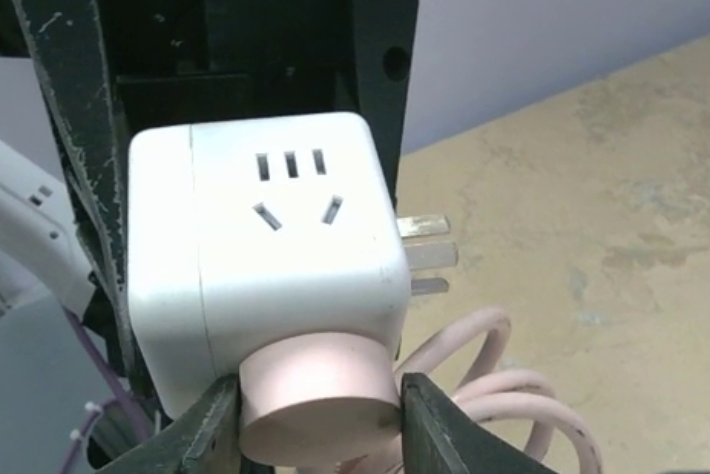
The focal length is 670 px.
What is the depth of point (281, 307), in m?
0.132
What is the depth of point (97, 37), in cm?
16.9
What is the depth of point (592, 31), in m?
0.737
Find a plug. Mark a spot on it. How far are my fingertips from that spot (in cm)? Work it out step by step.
Where the fingertips would meet: at (322, 375), depth ~ 14.8 cm
Plug: at (267, 278), depth ~ 13.2 cm
Forward = object depth - fingertip depth = 13.2 - 14.8 = -1.6 cm
Right of the fingertips ~ -1.1 cm
Down from the fingertips ~ -2.2 cm
Total distance = sqrt(forward**2 + right**2 + down**2) = sqrt((-1.6)**2 + (-1.1)**2 + (-2.2)**2) = 2.9 cm
